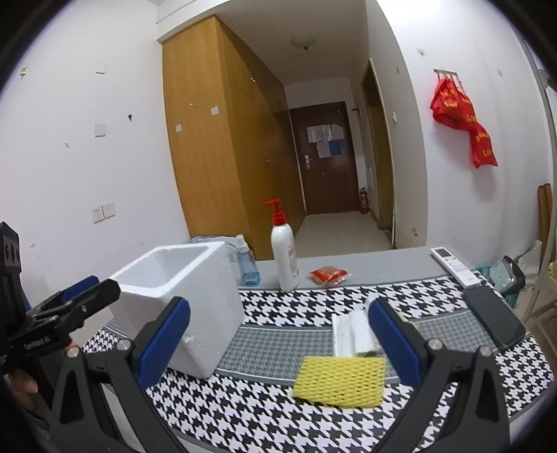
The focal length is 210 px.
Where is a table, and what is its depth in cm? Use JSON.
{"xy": [366, 270], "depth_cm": 48.3}
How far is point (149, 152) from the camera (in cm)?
130.6
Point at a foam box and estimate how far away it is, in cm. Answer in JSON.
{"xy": [195, 307], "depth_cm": 26.1}
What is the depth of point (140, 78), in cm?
106.5
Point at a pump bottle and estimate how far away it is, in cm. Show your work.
Location: (284, 253)
Opposite edges: (273, 199), (292, 290)
Span in the image = sqrt((292 - 273)^2 + (290 - 199)^2) = 93 px
Real span ≈ 20.2 cm
Distance from the camera = focal length * real span / span in the image = 210 * 20.2 / 93 = 45.6 cm
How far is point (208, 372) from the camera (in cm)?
25.9
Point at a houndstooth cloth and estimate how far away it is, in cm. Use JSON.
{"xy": [279, 411], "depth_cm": 20.1}
